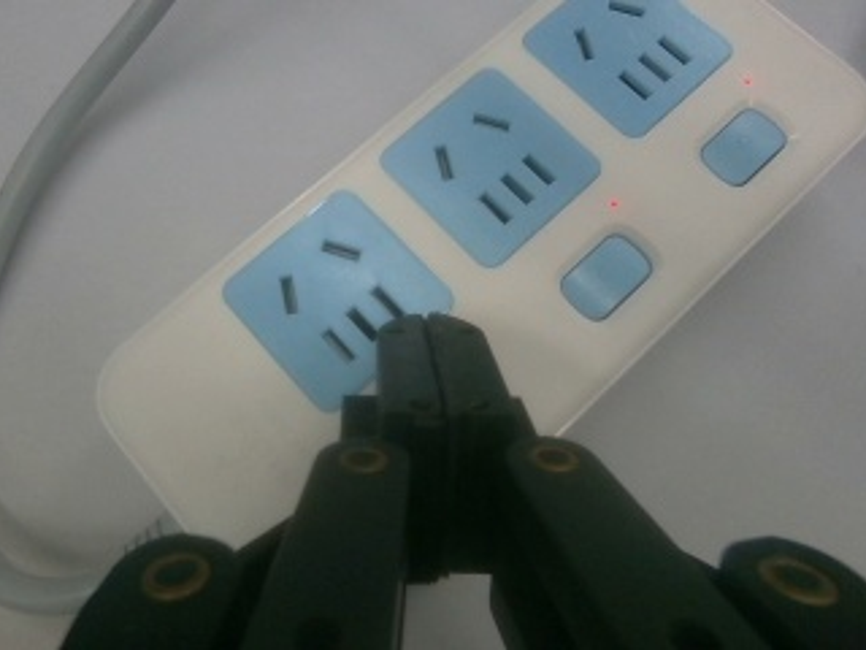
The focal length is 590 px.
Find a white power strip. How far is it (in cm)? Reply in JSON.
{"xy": [558, 196], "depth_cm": 12.0}
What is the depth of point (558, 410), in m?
0.111
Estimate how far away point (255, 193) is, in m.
0.156
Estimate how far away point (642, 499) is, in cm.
13.4
